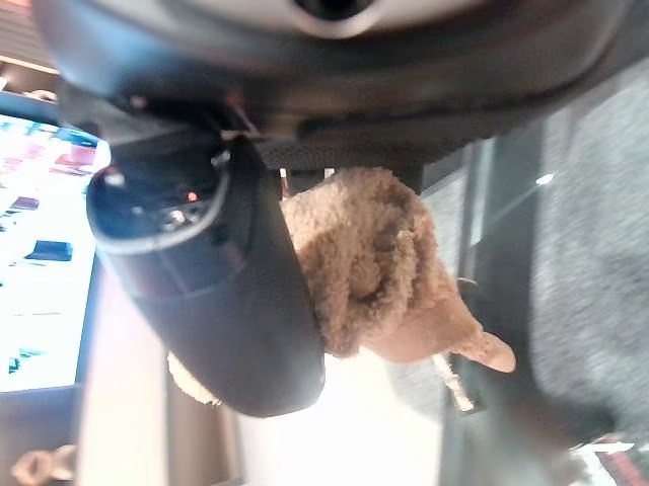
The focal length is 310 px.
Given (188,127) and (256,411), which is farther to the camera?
(256,411)

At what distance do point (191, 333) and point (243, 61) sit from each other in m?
0.055

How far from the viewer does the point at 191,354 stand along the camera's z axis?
0.236ft

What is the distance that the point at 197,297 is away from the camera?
63 millimetres

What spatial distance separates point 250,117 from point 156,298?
41 millimetres

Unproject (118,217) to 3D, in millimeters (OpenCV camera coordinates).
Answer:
(-38, -7, 58)

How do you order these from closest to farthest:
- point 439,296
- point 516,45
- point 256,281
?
point 516,45, point 256,281, point 439,296

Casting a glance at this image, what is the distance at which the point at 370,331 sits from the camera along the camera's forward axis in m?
0.080

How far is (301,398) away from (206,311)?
0.129 feet

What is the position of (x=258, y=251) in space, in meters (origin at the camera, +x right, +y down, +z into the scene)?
(-0.014, 0.000, 0.064)

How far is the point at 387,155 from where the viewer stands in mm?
73

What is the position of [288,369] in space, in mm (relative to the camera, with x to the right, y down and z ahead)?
(-9, 31, 80)

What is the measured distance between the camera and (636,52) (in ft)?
0.308

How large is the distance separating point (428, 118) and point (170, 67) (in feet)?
0.145

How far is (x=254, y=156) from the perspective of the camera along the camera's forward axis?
2.56 inches

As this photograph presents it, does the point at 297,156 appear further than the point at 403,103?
Yes

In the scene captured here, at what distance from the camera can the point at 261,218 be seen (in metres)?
0.064

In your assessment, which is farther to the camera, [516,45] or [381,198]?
[381,198]

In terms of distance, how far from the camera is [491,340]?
14.2 centimetres

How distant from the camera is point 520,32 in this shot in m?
0.041

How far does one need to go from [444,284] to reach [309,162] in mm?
53

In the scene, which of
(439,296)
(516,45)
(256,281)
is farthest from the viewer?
(439,296)

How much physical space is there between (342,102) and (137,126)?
1.44 inches
